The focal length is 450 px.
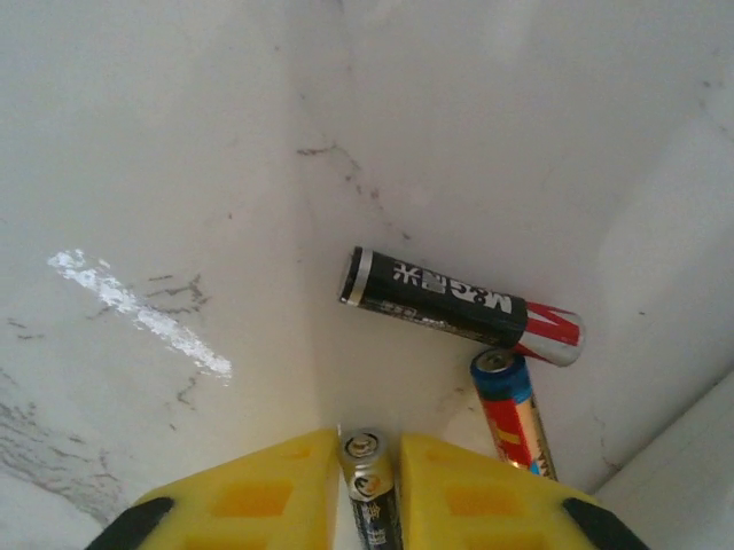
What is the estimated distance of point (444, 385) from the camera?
89 millimetres

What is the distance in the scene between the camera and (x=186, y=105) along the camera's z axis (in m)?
0.07

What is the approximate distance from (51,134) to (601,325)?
0.10 m

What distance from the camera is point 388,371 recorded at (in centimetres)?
8.7

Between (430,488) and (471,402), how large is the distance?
0.090ft

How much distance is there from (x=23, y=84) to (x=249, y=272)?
0.145 ft

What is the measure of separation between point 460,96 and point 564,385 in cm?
5.9

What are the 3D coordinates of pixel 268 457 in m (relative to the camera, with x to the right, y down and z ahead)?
(-0.017, 0.030, 0.076)

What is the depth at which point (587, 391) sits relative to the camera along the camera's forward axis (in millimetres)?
91

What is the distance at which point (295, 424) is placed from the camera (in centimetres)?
9.0

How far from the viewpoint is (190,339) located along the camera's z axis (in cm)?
8.3

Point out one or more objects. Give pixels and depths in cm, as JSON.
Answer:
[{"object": "silver cap", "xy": [369, 490], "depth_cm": 9.0}]

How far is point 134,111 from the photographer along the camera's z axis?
0.231 feet

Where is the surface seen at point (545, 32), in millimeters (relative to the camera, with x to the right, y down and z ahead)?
(28, -38, 70)

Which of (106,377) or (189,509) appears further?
(106,377)

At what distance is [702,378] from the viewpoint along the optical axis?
9.1 centimetres
